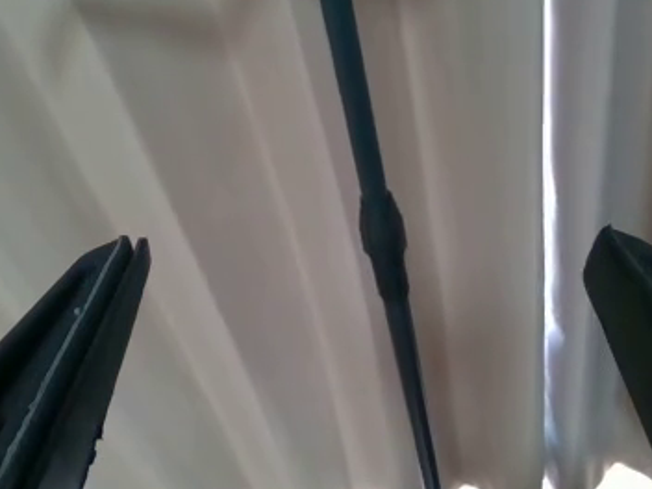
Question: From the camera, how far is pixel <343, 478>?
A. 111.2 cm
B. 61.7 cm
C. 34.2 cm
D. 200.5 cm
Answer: A.

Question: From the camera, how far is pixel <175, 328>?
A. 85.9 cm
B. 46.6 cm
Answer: A.

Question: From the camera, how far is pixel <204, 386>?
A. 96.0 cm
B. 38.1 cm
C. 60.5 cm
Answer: A.

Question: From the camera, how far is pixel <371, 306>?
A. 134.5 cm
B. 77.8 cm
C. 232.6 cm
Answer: B.

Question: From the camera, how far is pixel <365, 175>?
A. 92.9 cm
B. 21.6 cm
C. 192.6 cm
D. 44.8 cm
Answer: D.

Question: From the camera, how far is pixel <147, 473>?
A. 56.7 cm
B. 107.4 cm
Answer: B.

